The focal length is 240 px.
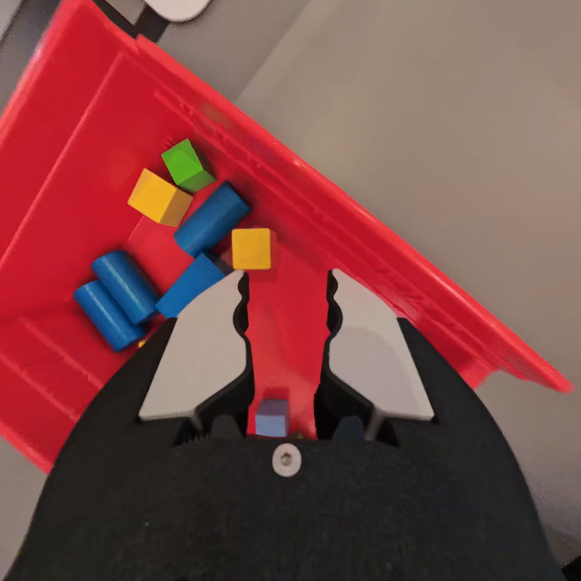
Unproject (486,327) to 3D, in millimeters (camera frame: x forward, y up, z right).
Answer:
(111, -17, 89)

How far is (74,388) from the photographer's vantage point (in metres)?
0.174

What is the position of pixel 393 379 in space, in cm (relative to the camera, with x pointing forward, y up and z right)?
(6.9, -2.5, 2.9)

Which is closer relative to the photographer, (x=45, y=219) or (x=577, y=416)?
(x=45, y=219)

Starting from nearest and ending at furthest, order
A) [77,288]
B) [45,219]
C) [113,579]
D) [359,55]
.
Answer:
[113,579] → [45,219] → [359,55] → [77,288]

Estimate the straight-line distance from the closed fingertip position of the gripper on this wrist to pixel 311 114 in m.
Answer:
0.147

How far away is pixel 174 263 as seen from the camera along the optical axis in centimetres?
22.1

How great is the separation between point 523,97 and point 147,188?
292 mm

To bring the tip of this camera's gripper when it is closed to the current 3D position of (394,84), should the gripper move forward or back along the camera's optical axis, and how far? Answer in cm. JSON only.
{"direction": "forward", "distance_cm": 4.8}

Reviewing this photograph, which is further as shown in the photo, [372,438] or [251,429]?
[251,429]

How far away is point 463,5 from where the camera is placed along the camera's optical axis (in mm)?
181

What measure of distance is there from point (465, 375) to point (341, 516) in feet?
0.530

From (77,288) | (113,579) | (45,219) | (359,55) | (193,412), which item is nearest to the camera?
(113,579)

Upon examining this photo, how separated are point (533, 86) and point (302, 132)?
0.175m

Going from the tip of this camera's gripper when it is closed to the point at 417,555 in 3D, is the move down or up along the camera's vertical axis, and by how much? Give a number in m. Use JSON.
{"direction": "down", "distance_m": 0.051}

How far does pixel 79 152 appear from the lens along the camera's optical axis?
146 millimetres

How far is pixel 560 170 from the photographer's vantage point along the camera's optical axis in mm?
187

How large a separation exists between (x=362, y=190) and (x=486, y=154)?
97 millimetres

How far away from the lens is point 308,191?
122 mm

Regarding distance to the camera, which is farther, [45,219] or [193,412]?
[45,219]

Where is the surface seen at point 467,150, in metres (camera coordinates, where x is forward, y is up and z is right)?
(0.192, 0.110, 0.139)

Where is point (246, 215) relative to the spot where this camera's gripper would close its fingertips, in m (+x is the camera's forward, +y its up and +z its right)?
(0.050, 0.050, -0.034)

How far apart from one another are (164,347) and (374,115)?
22.5 centimetres

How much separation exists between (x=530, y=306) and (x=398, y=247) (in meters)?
0.179

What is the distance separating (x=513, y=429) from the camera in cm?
21.3

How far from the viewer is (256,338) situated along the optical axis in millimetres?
223

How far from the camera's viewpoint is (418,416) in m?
0.060
